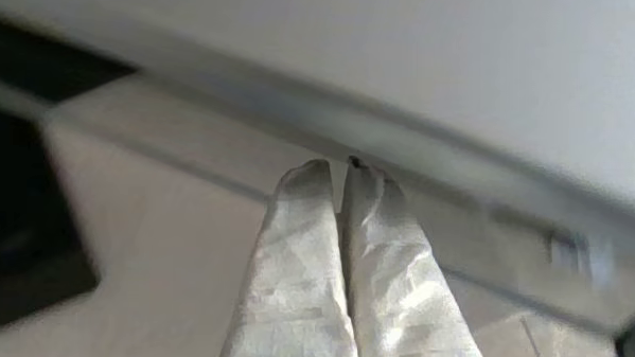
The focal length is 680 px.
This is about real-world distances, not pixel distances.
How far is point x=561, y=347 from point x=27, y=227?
It comes to 0.996 metres.

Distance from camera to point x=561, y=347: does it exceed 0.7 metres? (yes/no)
Yes.

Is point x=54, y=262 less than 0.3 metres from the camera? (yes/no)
No.

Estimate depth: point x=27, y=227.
I'd estimate 0.375 metres.

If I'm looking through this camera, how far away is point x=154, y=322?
0.370 metres.

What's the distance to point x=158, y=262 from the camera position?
That's 0.373 metres.

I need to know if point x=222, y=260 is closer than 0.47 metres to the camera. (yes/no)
Yes.

